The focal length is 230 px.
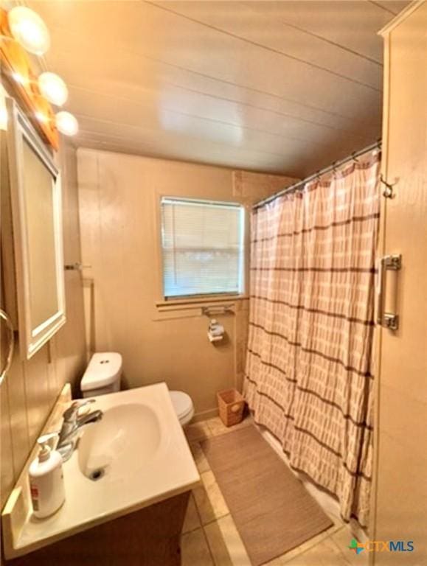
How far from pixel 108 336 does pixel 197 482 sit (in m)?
1.30

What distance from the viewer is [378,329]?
87 centimetres

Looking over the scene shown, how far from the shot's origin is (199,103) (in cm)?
119

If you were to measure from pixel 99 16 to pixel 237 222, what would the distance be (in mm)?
1566

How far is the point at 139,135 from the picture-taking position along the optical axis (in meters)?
1.50

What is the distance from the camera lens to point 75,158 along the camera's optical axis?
5.34ft

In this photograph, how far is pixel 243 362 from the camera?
88.0 inches

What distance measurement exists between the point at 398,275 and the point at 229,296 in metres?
1.45

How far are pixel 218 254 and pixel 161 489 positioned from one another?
1.69 meters

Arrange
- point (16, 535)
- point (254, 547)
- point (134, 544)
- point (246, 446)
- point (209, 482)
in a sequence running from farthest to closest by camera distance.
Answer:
point (246, 446)
point (209, 482)
point (254, 547)
point (134, 544)
point (16, 535)

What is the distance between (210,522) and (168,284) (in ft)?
4.97

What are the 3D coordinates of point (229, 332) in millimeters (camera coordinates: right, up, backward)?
(150, -461, -2174)

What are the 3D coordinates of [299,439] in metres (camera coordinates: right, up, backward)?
(0.54, -0.98, -1.47)

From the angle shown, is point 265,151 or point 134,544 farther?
point 265,151

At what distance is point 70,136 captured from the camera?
148 centimetres

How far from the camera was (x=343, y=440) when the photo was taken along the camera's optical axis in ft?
3.95

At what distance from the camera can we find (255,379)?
6.63ft

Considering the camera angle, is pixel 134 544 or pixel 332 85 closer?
pixel 134 544

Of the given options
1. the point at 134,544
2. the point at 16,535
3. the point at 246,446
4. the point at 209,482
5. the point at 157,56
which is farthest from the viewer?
the point at 246,446

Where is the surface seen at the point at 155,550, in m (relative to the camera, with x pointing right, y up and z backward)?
(-0.19, -0.87, -0.76)

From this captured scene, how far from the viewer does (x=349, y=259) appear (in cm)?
120

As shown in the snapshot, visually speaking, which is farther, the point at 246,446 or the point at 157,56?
the point at 246,446

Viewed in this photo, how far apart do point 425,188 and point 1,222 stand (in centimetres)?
118
